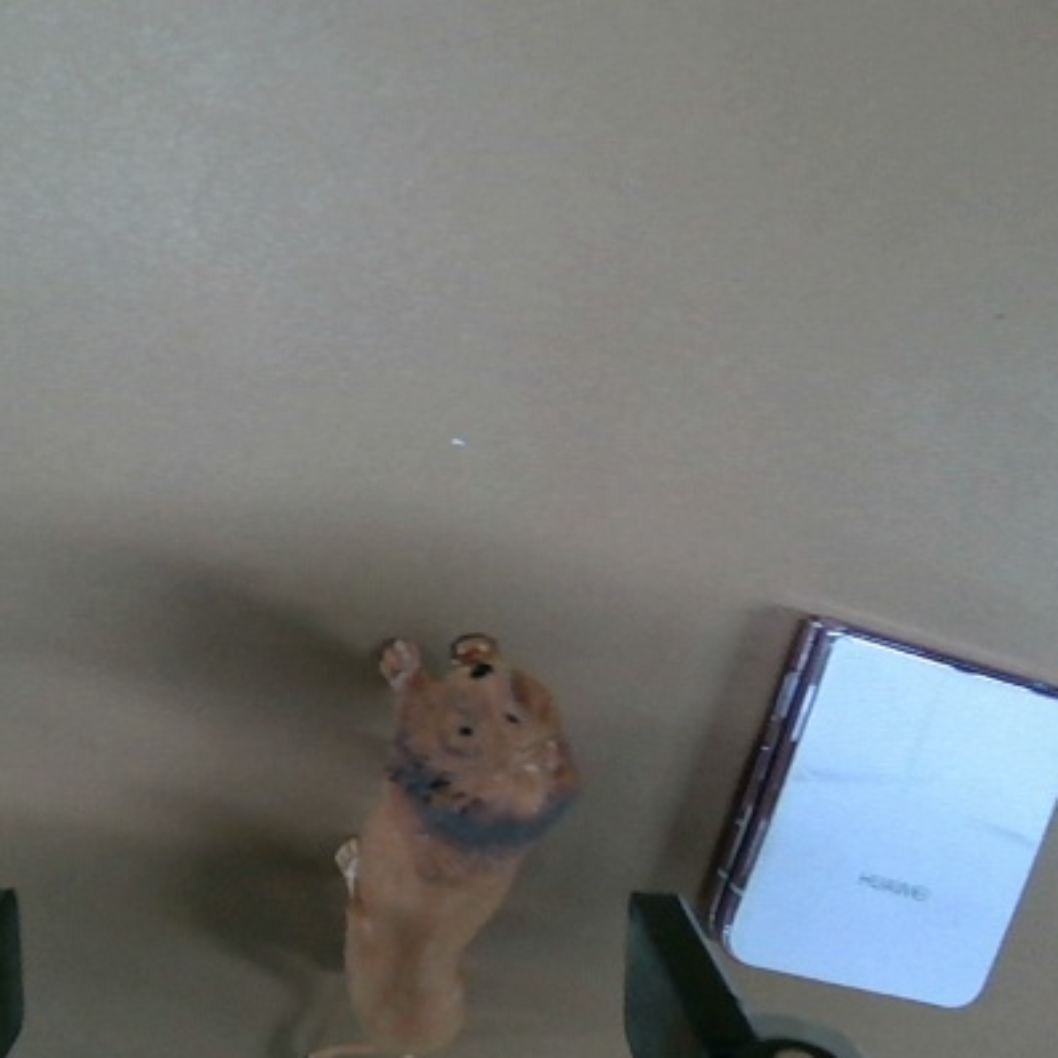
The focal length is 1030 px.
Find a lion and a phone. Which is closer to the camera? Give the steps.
Lion: at (479, 780), depth ≈ 17.5 cm
Phone: at (910, 766), depth ≈ 25.0 cm
Compare the depths: 17.5 < 25.0
Closer: lion
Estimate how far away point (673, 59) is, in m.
0.230
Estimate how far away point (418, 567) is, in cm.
24.2
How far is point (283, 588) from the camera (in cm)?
24.0
